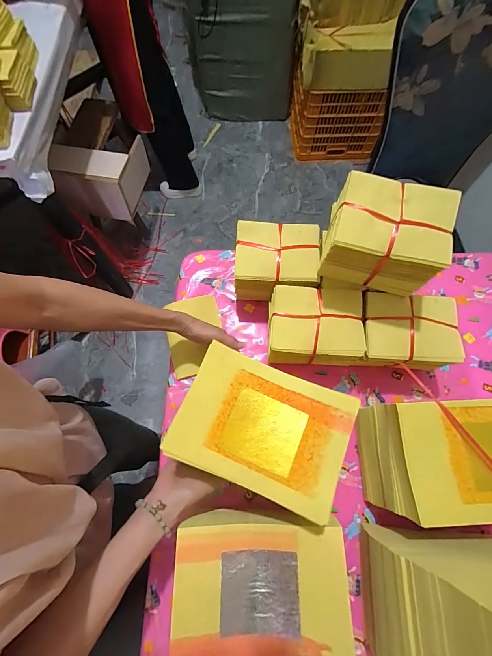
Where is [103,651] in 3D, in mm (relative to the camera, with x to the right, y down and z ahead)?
(-306, 694, 636)

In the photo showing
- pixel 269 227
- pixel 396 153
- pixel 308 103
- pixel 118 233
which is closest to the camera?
pixel 269 227

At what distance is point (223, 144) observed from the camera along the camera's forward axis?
5.732ft

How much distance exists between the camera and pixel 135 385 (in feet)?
4.361

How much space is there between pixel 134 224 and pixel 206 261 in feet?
3.732

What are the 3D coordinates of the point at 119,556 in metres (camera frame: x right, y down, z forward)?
(-0.154, 0.278, 0.361)

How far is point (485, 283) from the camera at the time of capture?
0.668 m

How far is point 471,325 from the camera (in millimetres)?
649

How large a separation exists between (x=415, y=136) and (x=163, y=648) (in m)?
1.392

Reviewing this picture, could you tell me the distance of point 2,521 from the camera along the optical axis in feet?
0.713

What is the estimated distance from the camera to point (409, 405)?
44.1 cm

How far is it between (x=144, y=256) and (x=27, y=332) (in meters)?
0.729

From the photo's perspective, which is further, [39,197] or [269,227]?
[39,197]

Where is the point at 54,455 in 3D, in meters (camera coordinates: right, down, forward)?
(-0.201, 0.134, 0.312)

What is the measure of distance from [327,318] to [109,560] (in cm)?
45.5

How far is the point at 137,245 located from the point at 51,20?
2.886ft

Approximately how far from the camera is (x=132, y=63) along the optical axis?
1.118 metres

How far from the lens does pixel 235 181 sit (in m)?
1.651

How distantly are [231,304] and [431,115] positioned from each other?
86.0 cm

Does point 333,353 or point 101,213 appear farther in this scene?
point 101,213

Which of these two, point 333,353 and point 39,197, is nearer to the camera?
point 333,353

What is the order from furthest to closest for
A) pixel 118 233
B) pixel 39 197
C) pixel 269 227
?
pixel 118 233, pixel 39 197, pixel 269 227

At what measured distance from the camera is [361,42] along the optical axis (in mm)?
1188
